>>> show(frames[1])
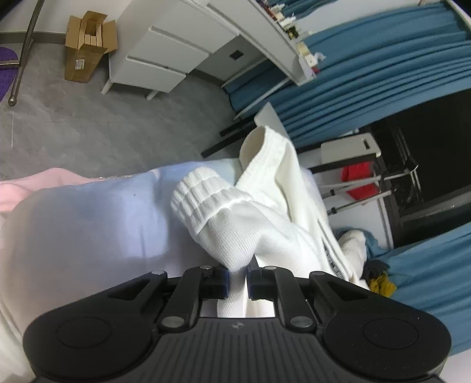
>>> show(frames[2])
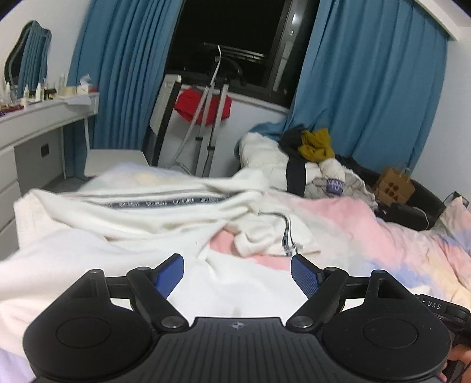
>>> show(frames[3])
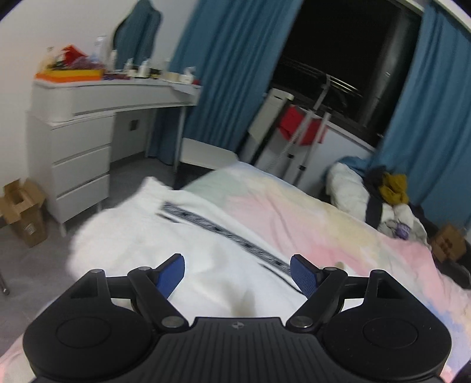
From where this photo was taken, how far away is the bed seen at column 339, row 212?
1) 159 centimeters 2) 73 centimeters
2)
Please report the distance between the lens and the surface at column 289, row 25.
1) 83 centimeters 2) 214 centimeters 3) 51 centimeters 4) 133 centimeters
4)
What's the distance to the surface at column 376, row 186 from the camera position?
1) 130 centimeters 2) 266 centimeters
1)
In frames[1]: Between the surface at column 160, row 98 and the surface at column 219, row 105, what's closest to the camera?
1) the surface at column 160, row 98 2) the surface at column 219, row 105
1)
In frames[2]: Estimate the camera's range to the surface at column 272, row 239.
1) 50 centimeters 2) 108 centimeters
1)
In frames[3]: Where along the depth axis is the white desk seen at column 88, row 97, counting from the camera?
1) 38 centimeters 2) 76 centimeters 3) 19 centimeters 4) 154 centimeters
2)
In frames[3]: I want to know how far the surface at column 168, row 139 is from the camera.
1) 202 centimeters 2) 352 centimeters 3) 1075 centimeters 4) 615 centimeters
1)
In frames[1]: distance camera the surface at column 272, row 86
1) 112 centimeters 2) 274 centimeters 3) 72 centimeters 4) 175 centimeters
4)
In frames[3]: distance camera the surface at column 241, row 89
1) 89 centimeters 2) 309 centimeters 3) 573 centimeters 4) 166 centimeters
4)
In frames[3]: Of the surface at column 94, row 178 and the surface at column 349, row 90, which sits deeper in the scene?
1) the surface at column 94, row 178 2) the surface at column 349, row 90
2)
